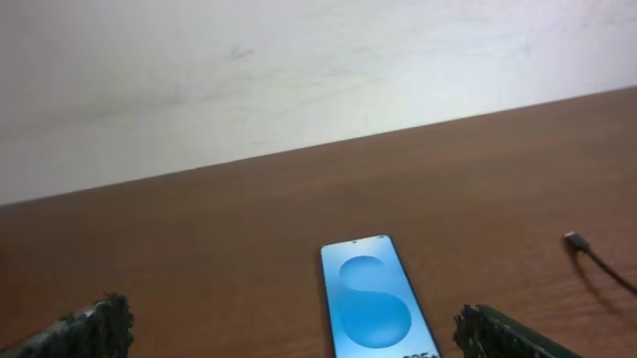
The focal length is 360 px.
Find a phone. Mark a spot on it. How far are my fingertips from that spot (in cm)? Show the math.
Where the fingertips would meet: pixel (298, 321), depth ≈ 9.5 cm
Phone: pixel (388, 355), depth ≈ 25.8 cm
Forward = object depth - fingertip depth = 25.8 - 9.5 = 16.3 cm
Right of the fingertips ≈ 6.3 cm
Down from the fingertips ≈ 8.3 cm
Straight-line distance = √(forward² + right² + down²) = √(16.3² + 6.3² + 8.3²) = 19.3 cm
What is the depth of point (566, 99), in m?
0.611
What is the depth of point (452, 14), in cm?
54.0
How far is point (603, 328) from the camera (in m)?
0.256
